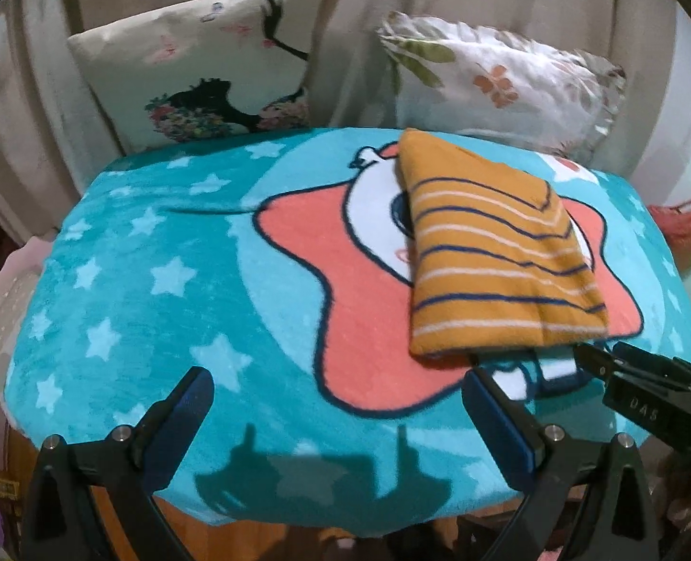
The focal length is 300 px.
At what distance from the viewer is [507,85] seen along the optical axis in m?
0.33

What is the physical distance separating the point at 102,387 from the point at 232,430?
6.06 inches

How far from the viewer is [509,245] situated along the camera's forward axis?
0.23m

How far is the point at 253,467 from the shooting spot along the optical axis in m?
0.18

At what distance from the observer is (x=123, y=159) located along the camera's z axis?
0.41m

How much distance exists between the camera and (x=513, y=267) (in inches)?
8.39

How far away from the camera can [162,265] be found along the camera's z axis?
0.28 meters

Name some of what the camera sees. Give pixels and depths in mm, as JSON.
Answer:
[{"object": "teal star-print blanket", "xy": [151, 298], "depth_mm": 256}]

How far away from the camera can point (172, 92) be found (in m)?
0.29

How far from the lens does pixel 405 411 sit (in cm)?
20.3

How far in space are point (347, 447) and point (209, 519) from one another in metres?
0.13

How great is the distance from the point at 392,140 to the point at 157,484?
463 millimetres

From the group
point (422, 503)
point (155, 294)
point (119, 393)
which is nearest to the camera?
point (422, 503)

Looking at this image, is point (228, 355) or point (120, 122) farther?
point (120, 122)

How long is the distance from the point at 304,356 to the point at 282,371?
2.1 cm

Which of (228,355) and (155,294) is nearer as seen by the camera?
(228,355)

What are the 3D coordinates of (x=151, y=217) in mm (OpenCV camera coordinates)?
(-253, -83, 319)

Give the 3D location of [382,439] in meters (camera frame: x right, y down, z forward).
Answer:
(0.028, 0.116, 0.192)
